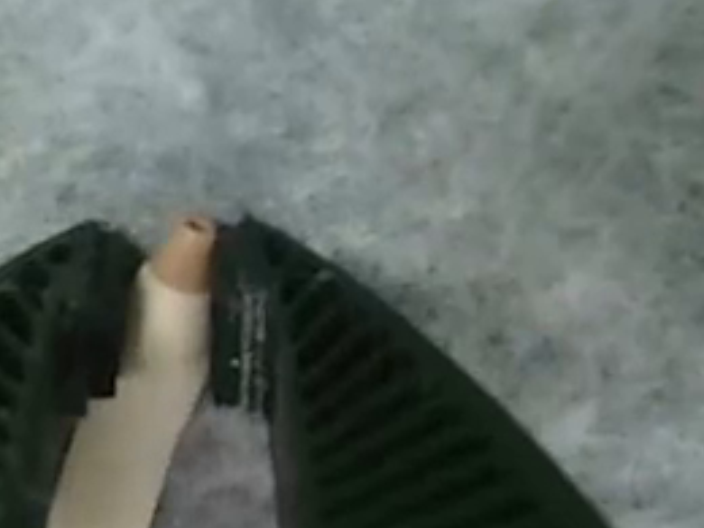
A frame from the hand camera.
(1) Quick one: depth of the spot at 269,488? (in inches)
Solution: 5.6 in.
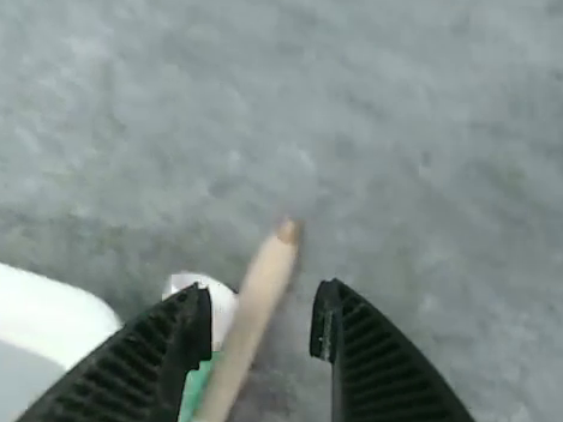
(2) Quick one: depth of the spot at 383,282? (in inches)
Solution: 6.1 in.
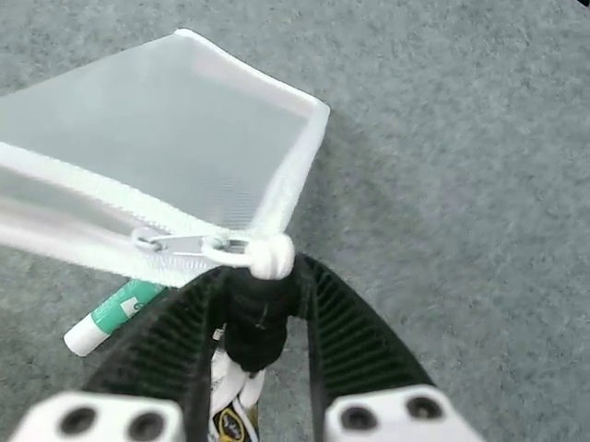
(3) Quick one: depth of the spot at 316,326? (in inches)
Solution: 3.9 in.
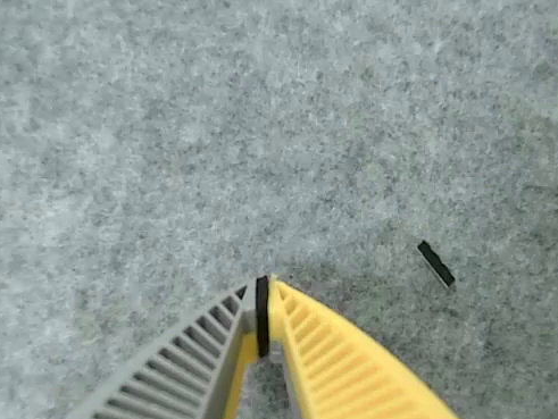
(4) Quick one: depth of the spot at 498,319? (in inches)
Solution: 5.1 in.
